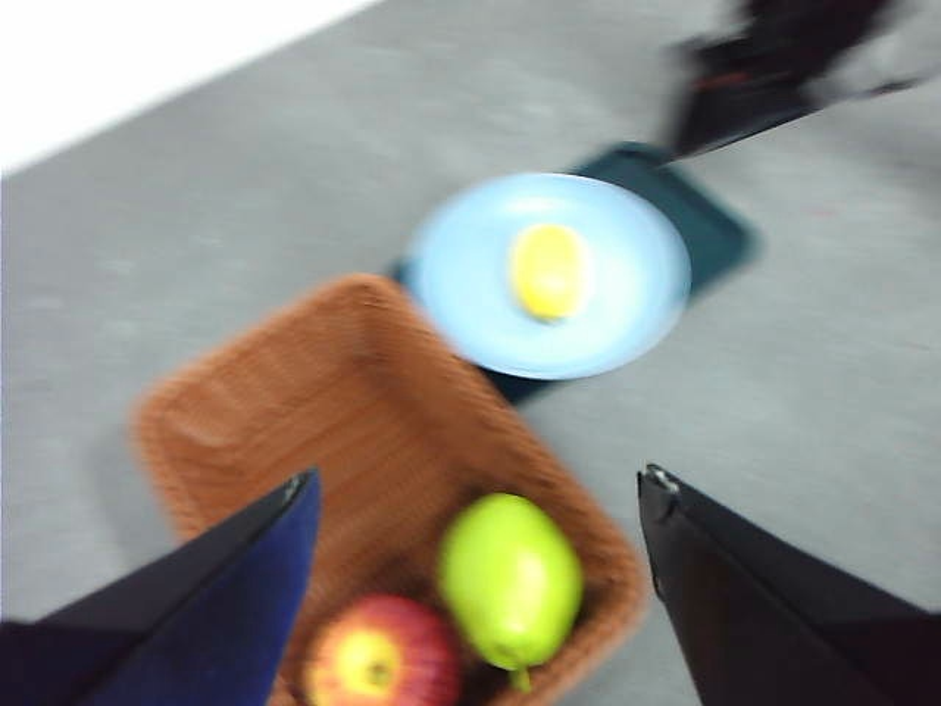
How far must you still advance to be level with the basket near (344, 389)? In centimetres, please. About 33.7 cm
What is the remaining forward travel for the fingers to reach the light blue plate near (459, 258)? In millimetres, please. About 430 mm
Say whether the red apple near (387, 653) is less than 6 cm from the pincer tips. No
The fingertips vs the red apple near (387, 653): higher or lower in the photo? Higher
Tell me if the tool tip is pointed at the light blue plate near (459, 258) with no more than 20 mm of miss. No
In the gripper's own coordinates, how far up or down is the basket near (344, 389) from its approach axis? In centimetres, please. Down 12.5 cm
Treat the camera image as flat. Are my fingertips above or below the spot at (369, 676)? Above
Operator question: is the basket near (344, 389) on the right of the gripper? No
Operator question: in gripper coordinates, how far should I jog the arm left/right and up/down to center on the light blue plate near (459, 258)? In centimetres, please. Left 1.8 cm; down 4.7 cm
